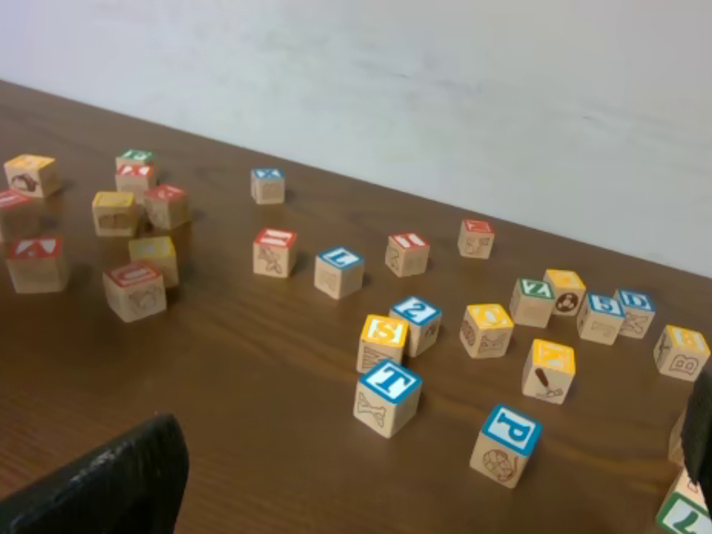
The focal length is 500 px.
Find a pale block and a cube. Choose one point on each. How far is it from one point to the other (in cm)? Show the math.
Pale block: at (683, 352), depth ≈ 40.3 cm
Cube: at (413, 309), depth ≈ 37.3 cm
Gap across the image ≈ 22.2 cm
Depth gap = 40.3 - 37.3 = 3.0 cm
Distance = sqrt(gap across the image^2 + depth gap^2) = sqrt(22.2^2 + 3.0^2) = 22.4 cm
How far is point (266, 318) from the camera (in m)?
0.383
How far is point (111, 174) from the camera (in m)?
0.546
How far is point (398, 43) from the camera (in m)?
0.569
